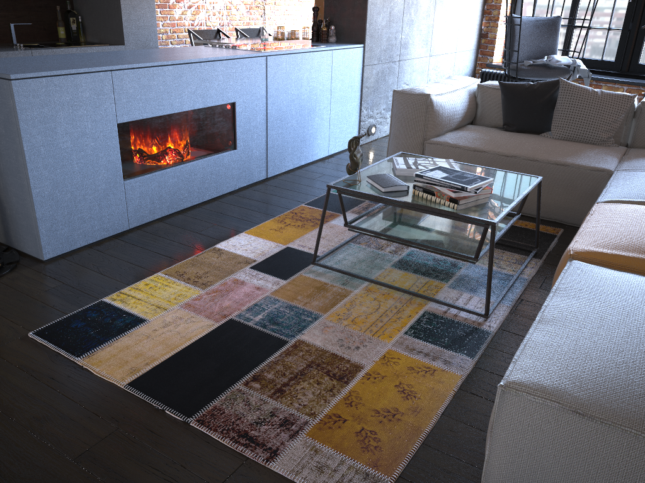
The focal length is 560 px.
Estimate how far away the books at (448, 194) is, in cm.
235.6
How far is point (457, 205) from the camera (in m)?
2.354
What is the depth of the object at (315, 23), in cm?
455.8
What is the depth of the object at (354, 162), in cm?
247.1
